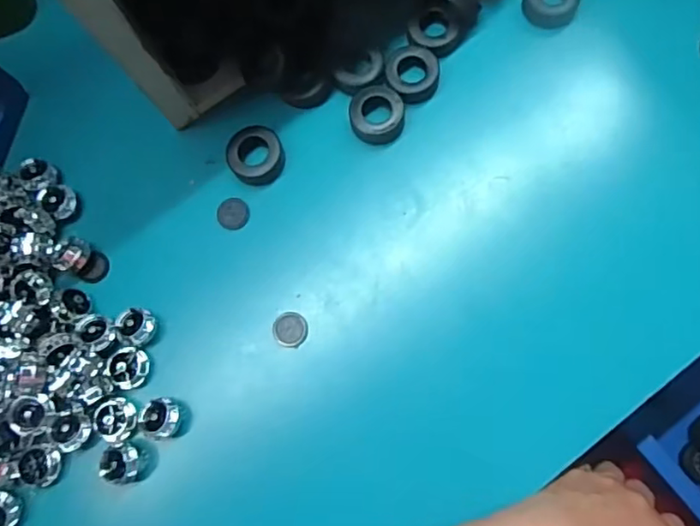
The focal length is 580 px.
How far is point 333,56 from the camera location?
395mm

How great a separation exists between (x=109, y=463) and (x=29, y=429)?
0.178 ft

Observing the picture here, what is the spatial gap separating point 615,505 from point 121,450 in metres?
0.290

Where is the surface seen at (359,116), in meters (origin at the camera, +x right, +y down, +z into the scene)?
(0.006, -0.098, 0.385)

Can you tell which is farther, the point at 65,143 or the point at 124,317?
the point at 65,143

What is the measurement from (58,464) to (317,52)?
0.316 metres

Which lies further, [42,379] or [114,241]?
[114,241]

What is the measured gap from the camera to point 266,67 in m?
0.394

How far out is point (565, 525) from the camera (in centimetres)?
30.7

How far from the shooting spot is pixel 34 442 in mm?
370

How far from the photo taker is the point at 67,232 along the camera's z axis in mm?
400

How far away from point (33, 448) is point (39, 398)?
0.115 ft

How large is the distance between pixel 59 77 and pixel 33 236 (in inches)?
4.82

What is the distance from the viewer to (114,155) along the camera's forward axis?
417 mm

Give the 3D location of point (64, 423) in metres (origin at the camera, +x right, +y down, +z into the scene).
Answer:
(-0.176, 0.099, 0.364)

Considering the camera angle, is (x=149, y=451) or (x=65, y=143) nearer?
(x=149, y=451)

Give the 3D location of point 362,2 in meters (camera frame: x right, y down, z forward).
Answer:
(0.009, -0.179, 0.394)

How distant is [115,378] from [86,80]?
0.215m

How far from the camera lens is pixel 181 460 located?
20.35 inches

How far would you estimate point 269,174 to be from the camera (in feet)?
1.290

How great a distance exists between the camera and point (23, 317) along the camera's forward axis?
14.56 inches
